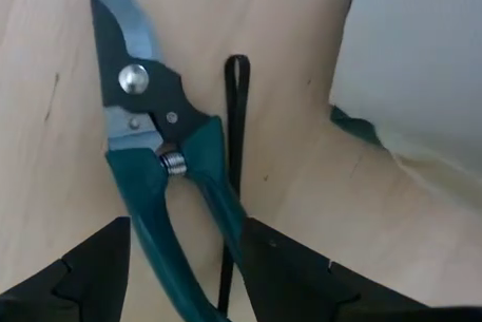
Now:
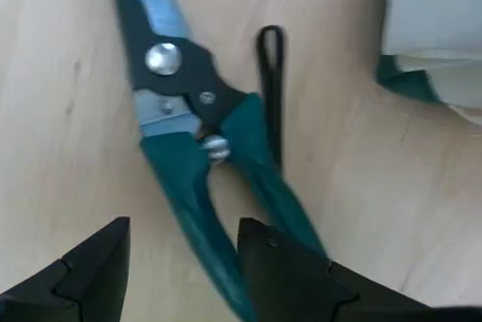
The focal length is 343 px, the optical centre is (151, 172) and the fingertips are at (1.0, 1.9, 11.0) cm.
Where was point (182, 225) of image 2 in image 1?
[137, 231]
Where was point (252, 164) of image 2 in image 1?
[207, 180]
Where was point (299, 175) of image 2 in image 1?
[252, 193]
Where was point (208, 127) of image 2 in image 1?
[170, 143]
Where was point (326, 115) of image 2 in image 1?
[283, 141]
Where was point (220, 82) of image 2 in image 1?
[186, 104]
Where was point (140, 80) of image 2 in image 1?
[111, 98]
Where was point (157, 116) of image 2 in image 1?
[124, 131]
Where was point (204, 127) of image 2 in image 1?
[165, 144]
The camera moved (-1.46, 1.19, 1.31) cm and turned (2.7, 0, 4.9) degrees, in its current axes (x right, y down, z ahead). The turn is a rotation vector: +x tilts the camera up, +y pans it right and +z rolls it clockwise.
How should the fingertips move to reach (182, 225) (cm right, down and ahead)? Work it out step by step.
In image 1: (137, 231)
Lens distortion: small
Corrected for the turn = (137, 231) rotated by (-2.7, 0, -4.9) degrees = (143, 249)
Disparity in x = 143 - 182 = -39 px
Pixels from centre = 143 - 151 = -8 px
Depth = (focal length * move right - pixels from centre * move ahead) / disparity = (343 * (-1.46) - (-8) * 1.31) / (-39) = (-500.78 - (-10.48)) / (-39) = -490.3 / (-39) = 12.6 cm
Right of the camera = (x - centre x) * depth / focal length = (182 - 151) * 12.6 / 343 = 1.1 cm
Down from the camera = (y - centre y) * depth / focal length = (225 - 172) * 12.6 / 343 = 1.9 cm
Offset = (right, down, depth) - fingertips = (1.1, 1.9, 12.6) - (1.0, 1.9, 11.0) = (0.1, 0.0, 1.6) cm
Between the fingers? no
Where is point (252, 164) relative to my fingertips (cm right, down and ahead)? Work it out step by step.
In image 1: (207, 180)
Lens distortion: small
Corrected for the turn = (207, 180) rotated by (-2.7, 0, -4.9) degrees = (208, 191)
Disparity in x = 208 - 252 = -44 px
Pixels from centre = 208 - 151 = 57 px
Depth = (focal length * move right - pixels from centre * move ahead) / disparity = (343 * (-1.46) - 57 * 1.31) / (-44) = (-500.78 - 74.67) / (-44) = -575.45 / (-44) = 13.1 cm
Right of the camera = (x - centre x) * depth / focal length = (252 - 151) * 13.1 / 343 = 3.9 cm
Down from the camera = (y - centre y) * depth / focal length = (164 - 172) * 13.1 / 343 = -0.3 cm
Offset = (right, down, depth) - fingertips = (3.9, -0.3, 13.1) - (1.0, 1.9, 11.0) = (2.9, -2.2, 2.1) cm
Between the fingers? no
